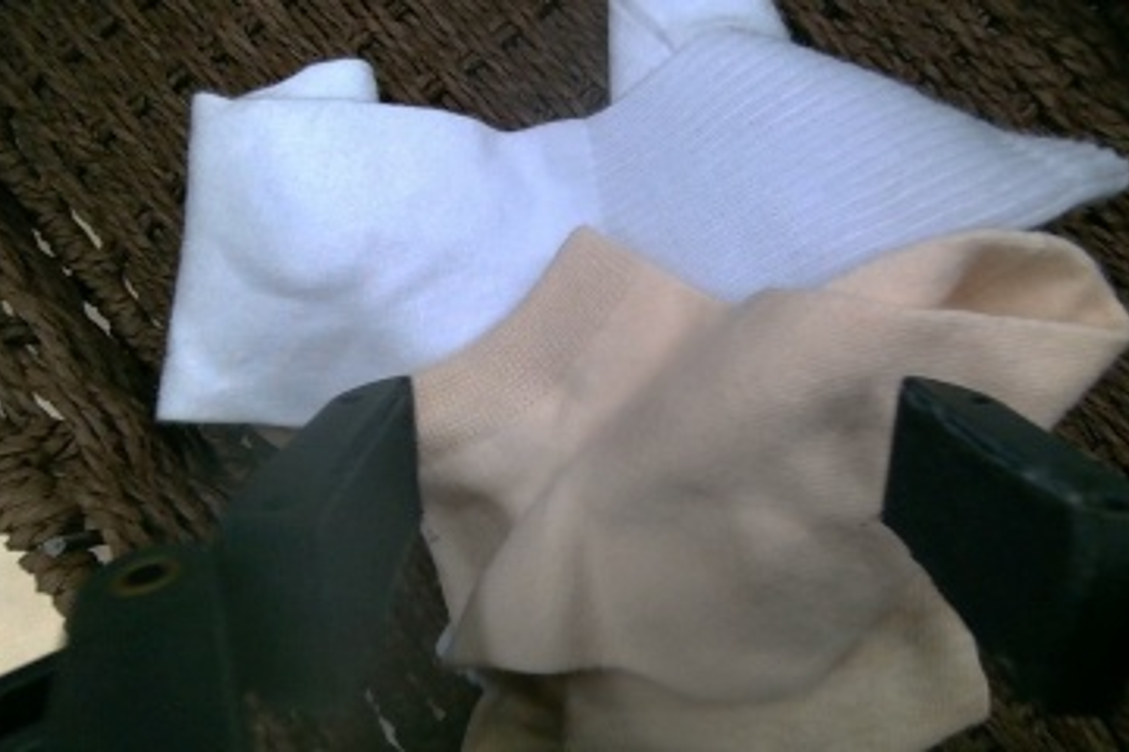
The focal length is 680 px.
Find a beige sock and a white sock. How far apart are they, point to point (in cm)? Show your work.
Beige sock: at (653, 430), depth ≈ 12.5 cm
White sock: at (384, 214), depth ≈ 15.4 cm
Offset across the image ≈ 7.5 cm
Depth offset = 15.4 - 12.5 = 2.9 cm
Straight-line distance = sqrt(offset across the image^2 + depth offset^2) = sqrt(7.5^2 + 2.9^2) = 8.0 cm
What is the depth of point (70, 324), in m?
0.15
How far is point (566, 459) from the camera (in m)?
0.14
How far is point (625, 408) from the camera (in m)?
0.13
